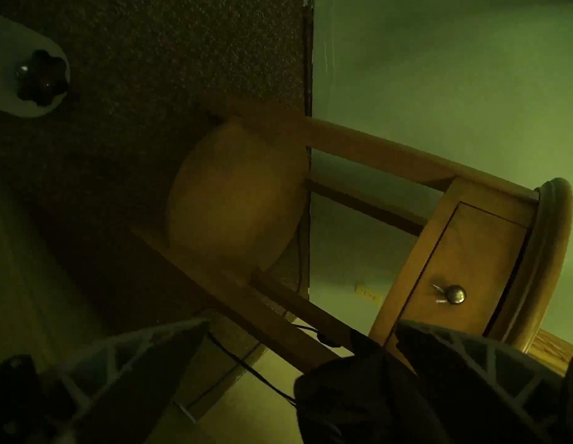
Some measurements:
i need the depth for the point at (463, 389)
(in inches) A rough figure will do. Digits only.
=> 3
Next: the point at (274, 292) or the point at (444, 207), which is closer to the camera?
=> point at (444, 207)
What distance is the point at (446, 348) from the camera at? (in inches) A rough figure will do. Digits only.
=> 3
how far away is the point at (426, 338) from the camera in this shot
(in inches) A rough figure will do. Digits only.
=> 4
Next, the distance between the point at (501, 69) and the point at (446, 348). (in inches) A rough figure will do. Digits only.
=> 26
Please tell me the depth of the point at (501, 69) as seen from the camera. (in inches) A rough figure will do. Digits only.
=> 21
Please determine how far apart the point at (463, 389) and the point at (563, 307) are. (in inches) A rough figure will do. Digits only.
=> 34
